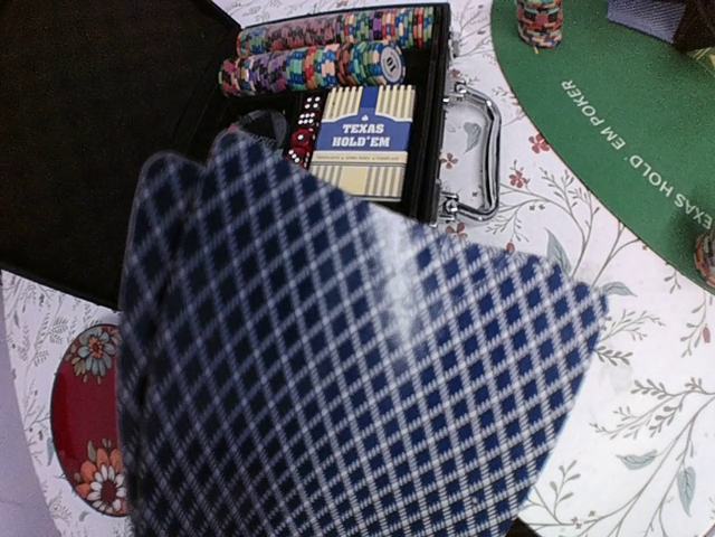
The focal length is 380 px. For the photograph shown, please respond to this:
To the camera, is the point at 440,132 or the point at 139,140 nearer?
the point at 440,132

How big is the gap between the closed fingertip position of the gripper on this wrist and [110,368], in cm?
26.9

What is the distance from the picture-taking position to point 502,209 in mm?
231

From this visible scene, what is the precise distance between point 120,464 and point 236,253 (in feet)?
0.99

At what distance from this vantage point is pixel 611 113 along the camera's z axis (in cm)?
22.6

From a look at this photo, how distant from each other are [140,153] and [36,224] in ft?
0.33

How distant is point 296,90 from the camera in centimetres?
28.0

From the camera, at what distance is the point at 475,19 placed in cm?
29.1

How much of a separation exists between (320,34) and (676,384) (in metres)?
0.36

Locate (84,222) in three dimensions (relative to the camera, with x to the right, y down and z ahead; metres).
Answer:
(-0.195, -0.030, 0.227)

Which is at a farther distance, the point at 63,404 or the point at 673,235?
the point at 63,404

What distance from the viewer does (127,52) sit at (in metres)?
0.24

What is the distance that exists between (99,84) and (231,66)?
11.2 cm

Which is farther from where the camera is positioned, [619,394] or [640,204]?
[640,204]

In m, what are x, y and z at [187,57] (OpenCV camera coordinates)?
(-0.152, -0.187, 0.290)

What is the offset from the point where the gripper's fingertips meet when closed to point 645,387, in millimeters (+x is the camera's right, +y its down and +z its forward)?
(171, 21, 77)

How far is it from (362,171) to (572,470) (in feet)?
0.72

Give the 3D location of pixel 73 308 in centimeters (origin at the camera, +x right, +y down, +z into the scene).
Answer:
(-28.4, 4.5, 31.1)

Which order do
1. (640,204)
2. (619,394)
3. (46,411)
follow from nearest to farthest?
(619,394) < (640,204) < (46,411)

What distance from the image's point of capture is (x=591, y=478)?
0.16 m

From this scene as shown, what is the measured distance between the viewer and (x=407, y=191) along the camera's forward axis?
0.22 m

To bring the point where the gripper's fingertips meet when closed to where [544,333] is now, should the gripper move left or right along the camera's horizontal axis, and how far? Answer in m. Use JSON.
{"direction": "right", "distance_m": 0.025}

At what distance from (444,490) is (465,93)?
25.8 centimetres

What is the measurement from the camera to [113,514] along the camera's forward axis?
0.695 feet

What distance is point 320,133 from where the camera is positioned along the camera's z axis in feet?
0.83

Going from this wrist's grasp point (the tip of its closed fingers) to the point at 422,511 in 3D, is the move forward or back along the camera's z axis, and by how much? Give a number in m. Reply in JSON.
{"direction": "back", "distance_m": 0.047}

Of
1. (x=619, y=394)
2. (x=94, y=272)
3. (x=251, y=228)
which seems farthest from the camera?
(x=94, y=272)
